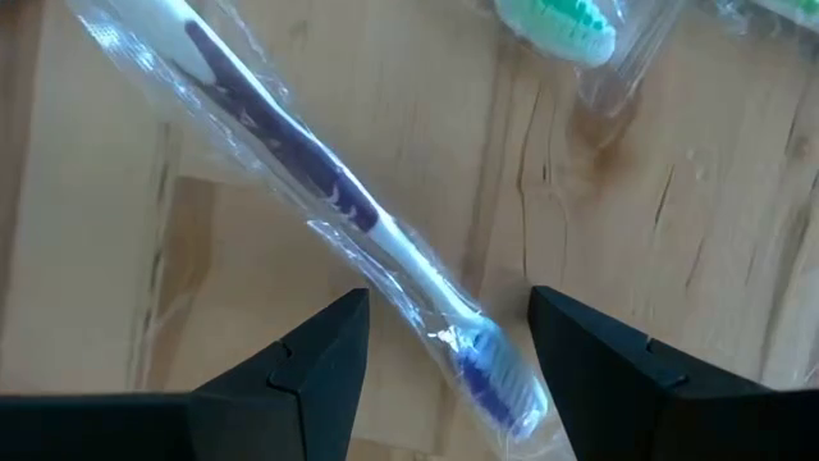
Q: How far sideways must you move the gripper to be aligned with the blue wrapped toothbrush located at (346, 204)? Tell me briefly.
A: From here, 2.9 cm left.
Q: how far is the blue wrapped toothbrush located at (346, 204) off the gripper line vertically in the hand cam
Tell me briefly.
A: Moving 2.5 cm up aligns it.
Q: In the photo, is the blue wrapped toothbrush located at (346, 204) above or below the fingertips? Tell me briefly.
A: In the photo, the blue wrapped toothbrush located at (346, 204) is above the fingertips.
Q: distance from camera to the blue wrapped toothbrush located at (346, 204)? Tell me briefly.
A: Depth: 10.6 cm.
